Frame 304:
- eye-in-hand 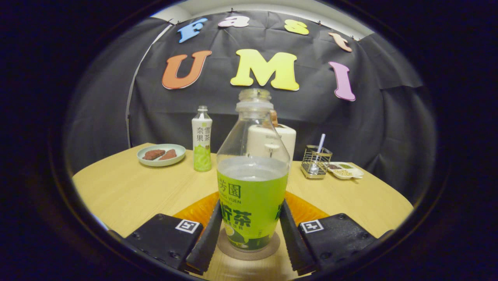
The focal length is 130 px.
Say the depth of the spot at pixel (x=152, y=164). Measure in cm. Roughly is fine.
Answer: About 32 cm
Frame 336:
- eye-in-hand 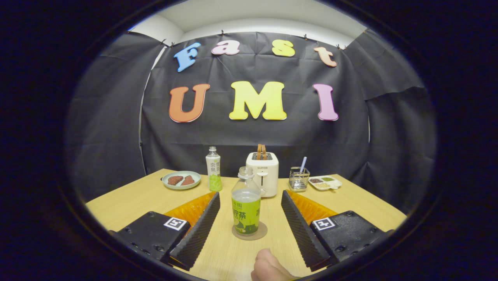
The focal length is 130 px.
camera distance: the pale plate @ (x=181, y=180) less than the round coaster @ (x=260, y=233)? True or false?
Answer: False
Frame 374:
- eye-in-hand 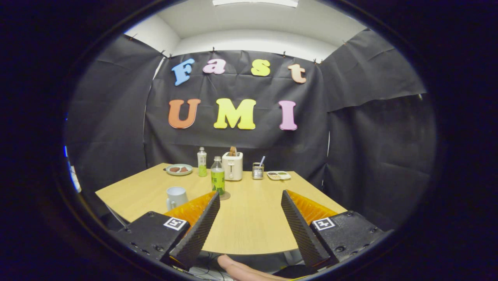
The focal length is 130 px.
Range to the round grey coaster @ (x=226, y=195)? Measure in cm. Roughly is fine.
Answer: About 53 cm
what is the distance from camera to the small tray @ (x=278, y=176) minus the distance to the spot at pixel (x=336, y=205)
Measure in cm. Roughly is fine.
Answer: About 44 cm
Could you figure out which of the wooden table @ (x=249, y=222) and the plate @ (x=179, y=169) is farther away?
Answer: The plate
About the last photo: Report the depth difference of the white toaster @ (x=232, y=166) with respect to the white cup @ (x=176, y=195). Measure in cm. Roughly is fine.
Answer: About 41 cm
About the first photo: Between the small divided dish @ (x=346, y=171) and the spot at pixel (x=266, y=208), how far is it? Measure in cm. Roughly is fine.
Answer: About 45 cm
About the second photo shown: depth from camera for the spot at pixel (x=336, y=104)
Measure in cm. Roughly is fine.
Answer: About 68 cm
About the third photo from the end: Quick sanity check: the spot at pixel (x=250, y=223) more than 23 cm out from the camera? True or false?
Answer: False
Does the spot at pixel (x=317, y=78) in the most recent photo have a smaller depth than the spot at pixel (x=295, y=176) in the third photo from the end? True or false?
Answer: False
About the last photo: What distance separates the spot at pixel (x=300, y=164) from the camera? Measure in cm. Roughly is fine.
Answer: About 106 cm
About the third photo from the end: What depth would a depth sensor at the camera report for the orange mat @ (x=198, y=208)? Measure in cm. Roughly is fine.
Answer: About 10 cm
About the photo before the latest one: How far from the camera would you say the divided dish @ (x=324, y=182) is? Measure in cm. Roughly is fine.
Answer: About 51 cm
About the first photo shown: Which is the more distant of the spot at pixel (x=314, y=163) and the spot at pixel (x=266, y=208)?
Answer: The spot at pixel (x=314, y=163)
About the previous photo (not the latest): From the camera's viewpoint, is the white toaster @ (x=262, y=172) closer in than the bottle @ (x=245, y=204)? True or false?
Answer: False
